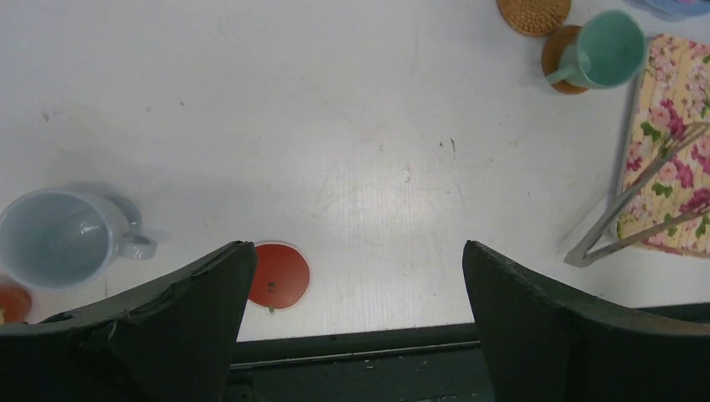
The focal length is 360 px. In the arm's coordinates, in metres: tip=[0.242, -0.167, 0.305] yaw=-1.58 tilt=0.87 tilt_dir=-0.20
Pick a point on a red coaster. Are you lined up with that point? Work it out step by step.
Red coaster: pixel (282, 276)
Going straight down, the gripper lands at: (306, 213)
Error right in the picture ~ -0.028 m
Error up in the picture ~ -0.075 m
Picture right, in the arm's axes = (cos(yaw), sin(yaw)) = (cos(-1.58), sin(-1.58)) = (-0.009, -1.000)
Picture up, in the arm's axes = (-sin(yaw), cos(yaw)) = (1.000, -0.009)
Move = error right * picture right + error up * picture up = -0.028 * (-0.009, -1.000) + (-0.075) * (1.000, -0.009) = (-0.075, 0.029) m
Goal = tip + move = (0.242, -0.167) + (-0.075, 0.029) = (0.167, -0.138) m
Distance to move = sqrt((-0.075)**2 + 0.029**2) = 0.080 m
Lined up (within 0.02 m)? 0.080 >= 0.02, so no
